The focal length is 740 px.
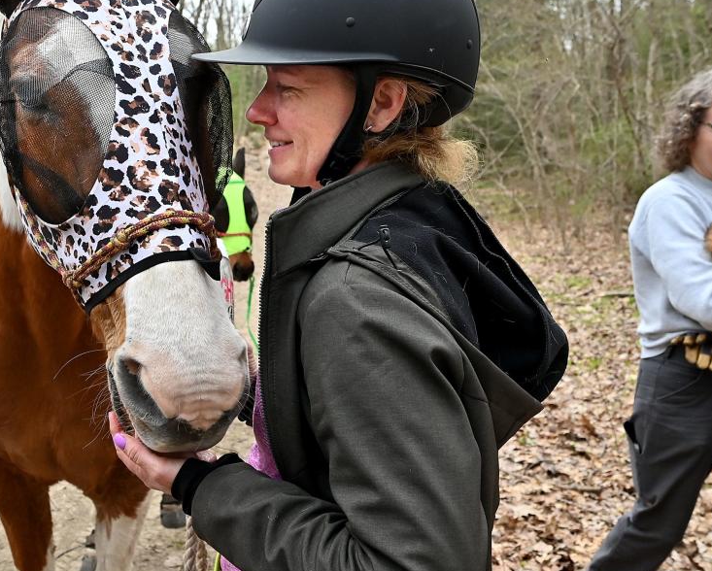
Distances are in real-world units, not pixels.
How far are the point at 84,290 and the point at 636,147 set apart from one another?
38.7 ft

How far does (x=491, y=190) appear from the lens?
1658 centimetres

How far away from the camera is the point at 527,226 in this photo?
1454cm

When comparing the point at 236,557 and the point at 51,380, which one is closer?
the point at 236,557

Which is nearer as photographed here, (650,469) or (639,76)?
(650,469)

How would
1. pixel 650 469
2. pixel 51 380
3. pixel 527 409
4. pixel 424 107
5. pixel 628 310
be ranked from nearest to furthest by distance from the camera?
pixel 527 409, pixel 424 107, pixel 51 380, pixel 650 469, pixel 628 310

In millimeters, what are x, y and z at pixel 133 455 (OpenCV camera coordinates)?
(-439, 339, 1506)

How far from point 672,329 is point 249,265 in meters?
3.11

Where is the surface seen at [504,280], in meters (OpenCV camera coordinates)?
(0.31, -0.01, 1.54)

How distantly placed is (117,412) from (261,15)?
0.90 meters

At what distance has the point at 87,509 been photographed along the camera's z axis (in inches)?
196

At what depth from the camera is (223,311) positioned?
1.59 meters

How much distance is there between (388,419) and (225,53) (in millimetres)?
891

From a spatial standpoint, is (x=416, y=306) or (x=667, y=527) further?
(x=667, y=527)

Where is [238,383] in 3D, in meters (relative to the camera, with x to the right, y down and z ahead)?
(-0.23, 0.19, 1.48)

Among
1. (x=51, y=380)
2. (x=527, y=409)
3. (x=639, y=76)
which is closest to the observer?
(x=527, y=409)

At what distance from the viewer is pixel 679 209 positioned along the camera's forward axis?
120 inches

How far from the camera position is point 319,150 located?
151 centimetres

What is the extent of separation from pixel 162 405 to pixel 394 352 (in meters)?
0.53

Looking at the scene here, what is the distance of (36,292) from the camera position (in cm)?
243

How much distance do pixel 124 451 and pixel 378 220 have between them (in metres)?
0.70

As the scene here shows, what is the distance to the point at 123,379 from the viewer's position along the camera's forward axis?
4.92 feet

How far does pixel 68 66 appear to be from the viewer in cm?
180
